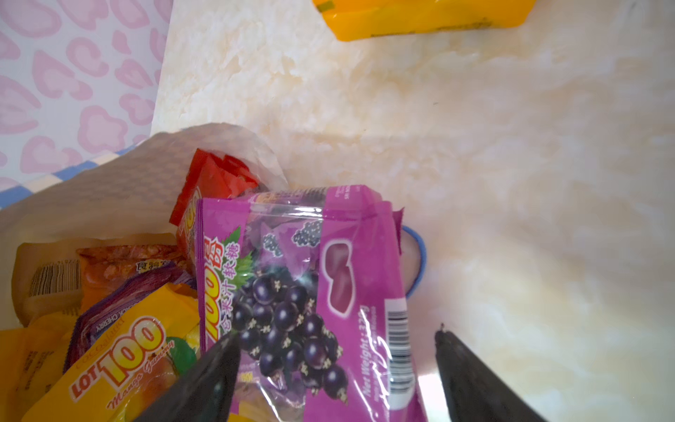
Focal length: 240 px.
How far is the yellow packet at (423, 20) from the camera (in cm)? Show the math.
True size ~ 12.8 cm
Edge pixels: (325, 20), (524, 20)
Size in the image = 524 - 325 = 199 px
Depth = focal length * true size / size in the image = 240 * 12.8 / 199 = 15.4 cm
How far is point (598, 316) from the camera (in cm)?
12.4
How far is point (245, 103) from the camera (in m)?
0.310
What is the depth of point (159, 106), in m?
0.469
